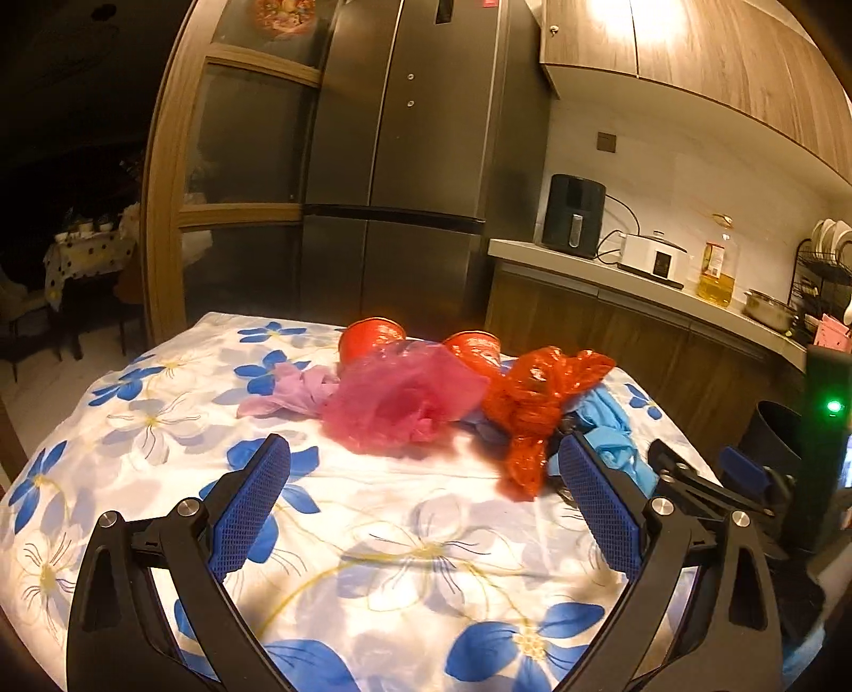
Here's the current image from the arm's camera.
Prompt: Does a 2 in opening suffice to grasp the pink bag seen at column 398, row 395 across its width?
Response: No.

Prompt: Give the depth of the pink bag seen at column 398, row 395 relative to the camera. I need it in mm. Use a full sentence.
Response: From the lens, the pink bag seen at column 398, row 395 is about 240 mm away.

